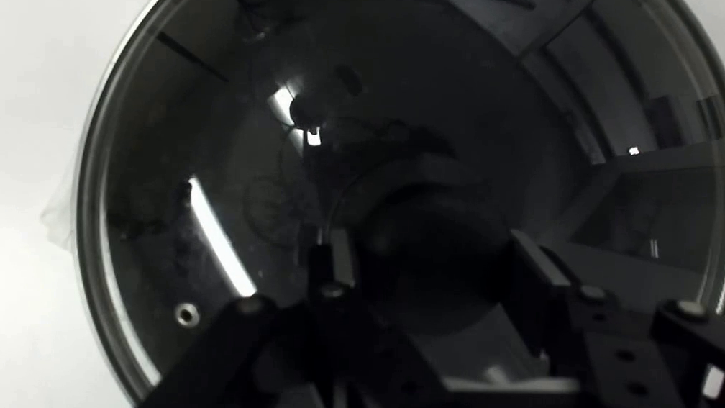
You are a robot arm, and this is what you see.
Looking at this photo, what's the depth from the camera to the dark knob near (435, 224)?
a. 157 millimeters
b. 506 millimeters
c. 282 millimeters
a. 157 millimeters
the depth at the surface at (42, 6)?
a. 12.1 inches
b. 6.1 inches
a. 12.1 inches
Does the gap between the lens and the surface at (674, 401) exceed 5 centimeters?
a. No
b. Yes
b. Yes
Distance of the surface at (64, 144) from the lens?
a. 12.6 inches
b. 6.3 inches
a. 12.6 inches
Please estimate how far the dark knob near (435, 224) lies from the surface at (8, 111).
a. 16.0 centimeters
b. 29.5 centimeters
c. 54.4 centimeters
b. 29.5 centimeters
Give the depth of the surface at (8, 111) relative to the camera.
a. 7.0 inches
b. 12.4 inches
b. 12.4 inches
